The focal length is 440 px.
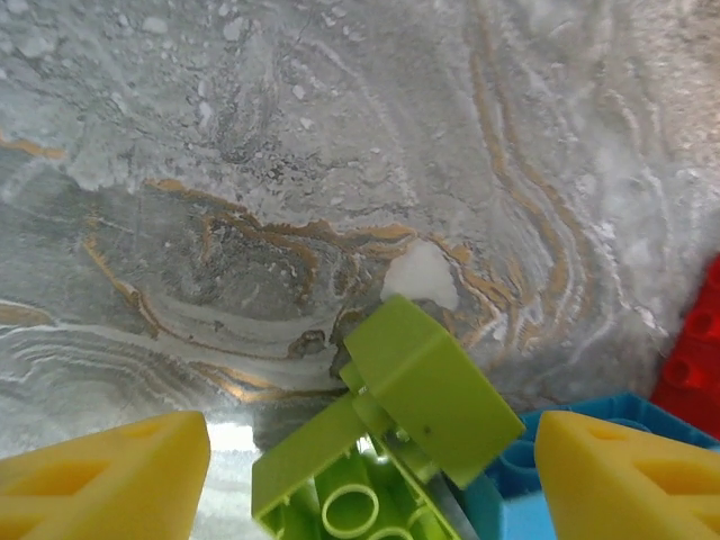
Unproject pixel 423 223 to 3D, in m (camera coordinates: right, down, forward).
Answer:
(0.015, -0.012, 0.113)

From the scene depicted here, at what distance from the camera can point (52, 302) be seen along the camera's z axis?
9.6cm

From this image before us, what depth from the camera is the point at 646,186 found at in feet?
0.415

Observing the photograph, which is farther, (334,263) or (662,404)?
(662,404)

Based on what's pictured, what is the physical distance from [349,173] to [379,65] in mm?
26

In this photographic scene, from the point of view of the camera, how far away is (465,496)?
0.363 ft

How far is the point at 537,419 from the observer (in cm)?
12.8

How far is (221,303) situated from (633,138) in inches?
4.71

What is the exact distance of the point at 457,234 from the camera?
0.115m

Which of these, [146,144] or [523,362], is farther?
[523,362]

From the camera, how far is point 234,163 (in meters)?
0.099

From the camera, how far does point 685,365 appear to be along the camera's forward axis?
0.133 metres

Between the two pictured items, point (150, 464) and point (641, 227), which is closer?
point (150, 464)

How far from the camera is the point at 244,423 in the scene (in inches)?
4.40

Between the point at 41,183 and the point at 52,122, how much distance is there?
0.013m

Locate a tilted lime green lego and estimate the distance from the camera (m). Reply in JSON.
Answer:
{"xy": [419, 380], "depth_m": 0.086}

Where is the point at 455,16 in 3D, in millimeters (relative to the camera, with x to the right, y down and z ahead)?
(21, -61, 105)

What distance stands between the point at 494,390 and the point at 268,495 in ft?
0.177
